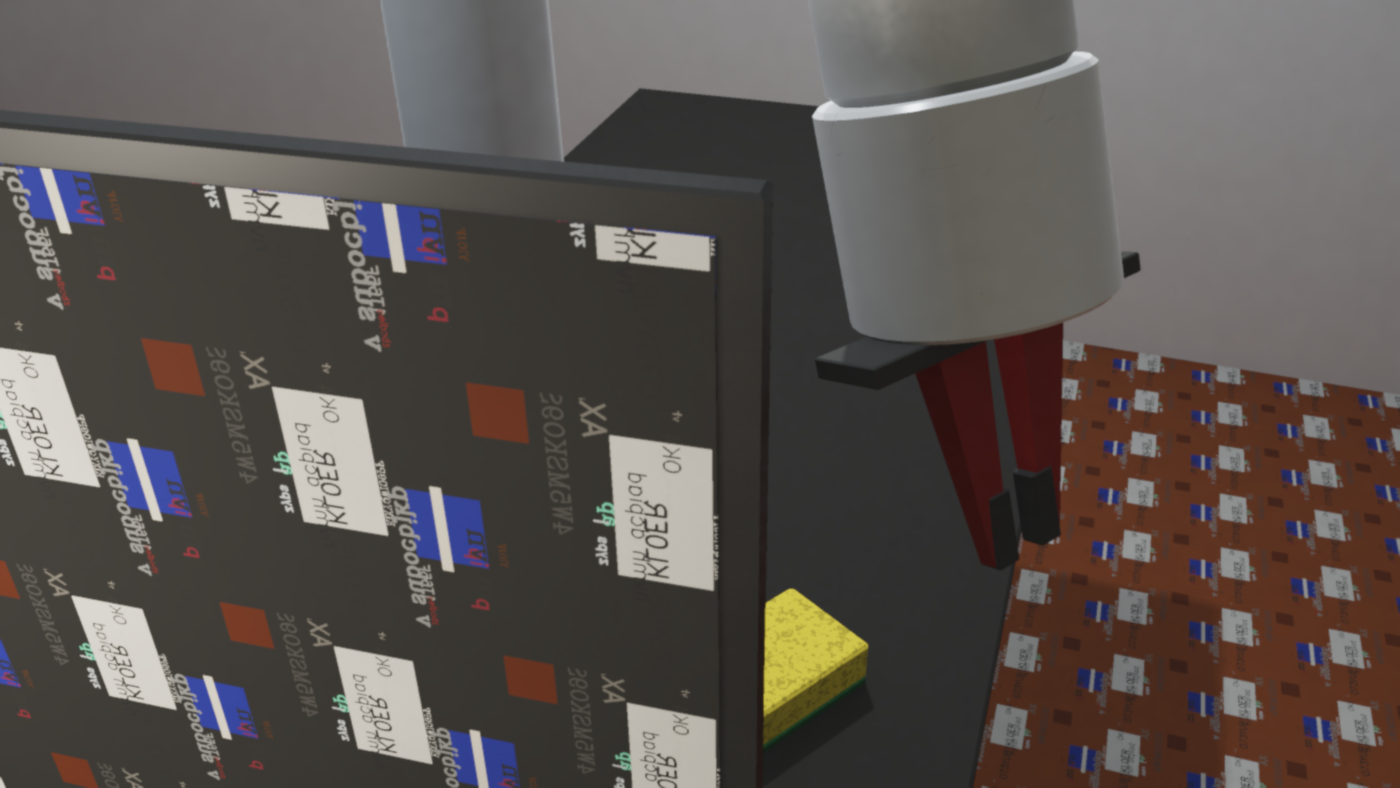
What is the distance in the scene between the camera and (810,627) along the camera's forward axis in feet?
2.545

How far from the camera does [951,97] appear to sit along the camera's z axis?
0.967 feet

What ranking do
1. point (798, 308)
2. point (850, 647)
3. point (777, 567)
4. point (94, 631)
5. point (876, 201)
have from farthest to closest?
point (798, 308) → point (777, 567) → point (850, 647) → point (94, 631) → point (876, 201)

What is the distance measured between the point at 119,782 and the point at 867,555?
1.903 ft

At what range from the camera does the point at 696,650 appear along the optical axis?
28.8 cm

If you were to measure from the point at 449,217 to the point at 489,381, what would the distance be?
37mm

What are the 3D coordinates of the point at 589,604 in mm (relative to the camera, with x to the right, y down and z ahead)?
(-26, 49, 290)

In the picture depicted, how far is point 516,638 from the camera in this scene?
11.90 inches

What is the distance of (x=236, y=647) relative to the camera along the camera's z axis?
333 mm

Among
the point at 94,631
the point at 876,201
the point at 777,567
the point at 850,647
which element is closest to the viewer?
the point at 876,201

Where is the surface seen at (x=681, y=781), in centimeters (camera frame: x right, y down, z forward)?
(-0.5, 9.7, 31.5)

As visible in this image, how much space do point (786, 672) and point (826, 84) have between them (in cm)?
48.8

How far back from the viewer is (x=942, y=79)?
296 millimetres

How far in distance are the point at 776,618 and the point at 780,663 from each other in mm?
39

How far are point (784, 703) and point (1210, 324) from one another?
239.1 centimetres

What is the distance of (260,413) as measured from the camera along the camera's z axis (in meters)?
0.284

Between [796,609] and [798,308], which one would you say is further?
[798,308]

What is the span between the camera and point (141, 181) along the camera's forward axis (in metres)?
0.258

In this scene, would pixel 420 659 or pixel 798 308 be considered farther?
pixel 798 308

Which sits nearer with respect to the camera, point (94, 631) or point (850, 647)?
point (94, 631)

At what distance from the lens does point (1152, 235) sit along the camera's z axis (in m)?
2.765

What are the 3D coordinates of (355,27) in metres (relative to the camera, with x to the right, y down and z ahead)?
(-0.885, -0.942, 3.222)

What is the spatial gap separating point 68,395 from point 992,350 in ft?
3.002
